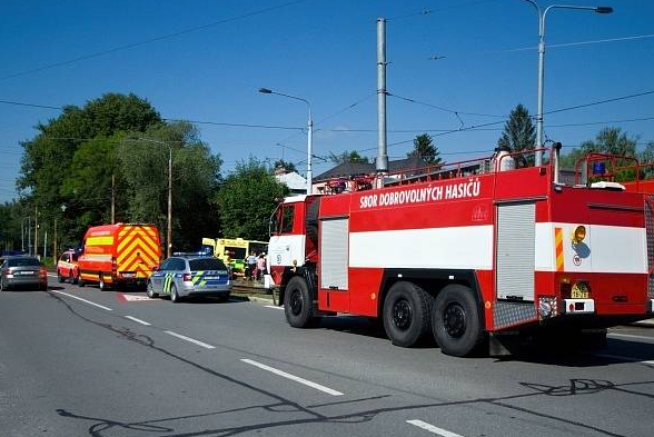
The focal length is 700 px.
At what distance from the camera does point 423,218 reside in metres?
11.8

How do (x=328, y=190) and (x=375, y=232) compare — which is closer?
(x=375, y=232)

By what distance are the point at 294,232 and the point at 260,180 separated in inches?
1817

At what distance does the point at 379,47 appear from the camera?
20.1 m

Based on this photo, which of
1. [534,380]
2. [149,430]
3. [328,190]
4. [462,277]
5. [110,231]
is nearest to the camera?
[149,430]

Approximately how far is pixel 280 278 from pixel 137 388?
836cm

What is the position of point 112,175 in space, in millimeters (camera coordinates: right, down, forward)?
(-18942, -3839, 61698)

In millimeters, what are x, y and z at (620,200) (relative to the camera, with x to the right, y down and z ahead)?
(4281, -258, 10436)

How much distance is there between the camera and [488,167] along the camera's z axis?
442 inches

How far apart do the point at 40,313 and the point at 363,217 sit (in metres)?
10.7

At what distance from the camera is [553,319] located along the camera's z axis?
377 inches

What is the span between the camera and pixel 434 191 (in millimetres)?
11684

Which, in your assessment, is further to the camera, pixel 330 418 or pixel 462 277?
pixel 462 277

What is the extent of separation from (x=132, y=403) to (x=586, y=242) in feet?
21.1

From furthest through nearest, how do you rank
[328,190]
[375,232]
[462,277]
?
[328,190]
[375,232]
[462,277]

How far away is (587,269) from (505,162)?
2.14 m

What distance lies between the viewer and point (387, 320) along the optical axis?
41.1 ft

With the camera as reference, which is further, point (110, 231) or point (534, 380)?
point (110, 231)

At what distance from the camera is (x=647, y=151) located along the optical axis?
72819mm

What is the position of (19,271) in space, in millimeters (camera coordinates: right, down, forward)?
(-13150, 2281, 29621)

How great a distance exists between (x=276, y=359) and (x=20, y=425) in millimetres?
4692

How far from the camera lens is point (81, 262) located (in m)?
34.2

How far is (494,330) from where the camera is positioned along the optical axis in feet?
33.5
